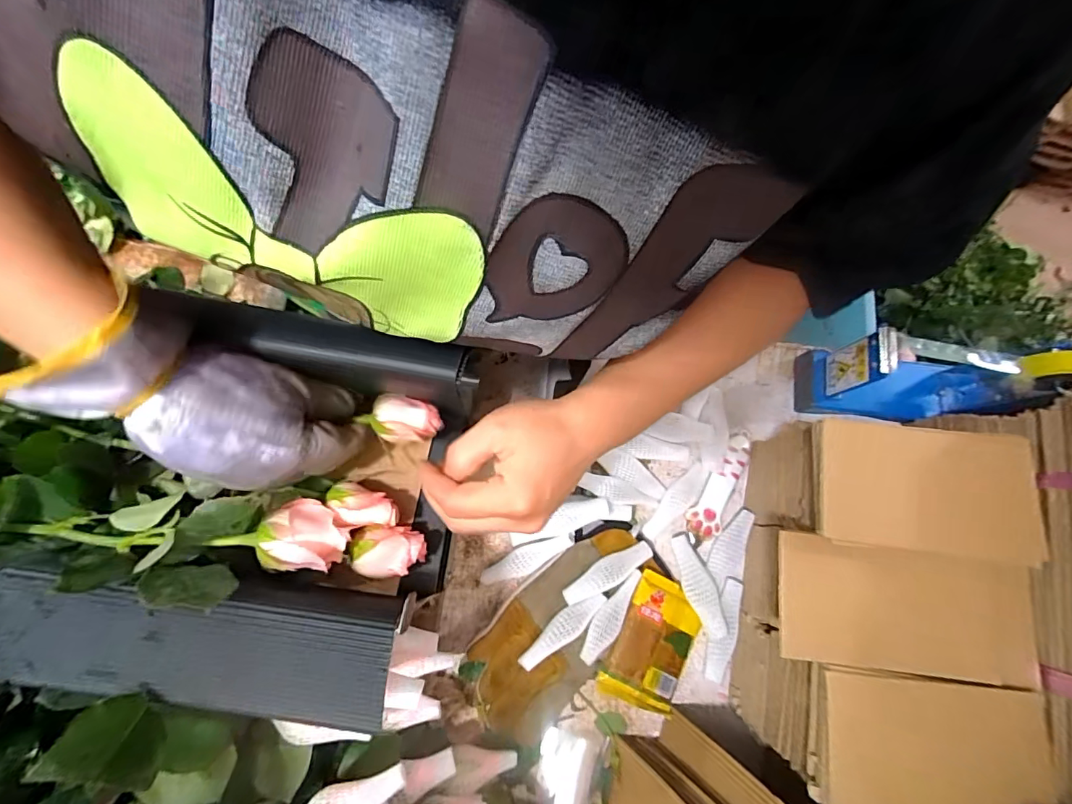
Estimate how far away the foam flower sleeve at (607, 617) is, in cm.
42.4
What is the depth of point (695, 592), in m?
0.421
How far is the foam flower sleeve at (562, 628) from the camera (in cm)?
42.3
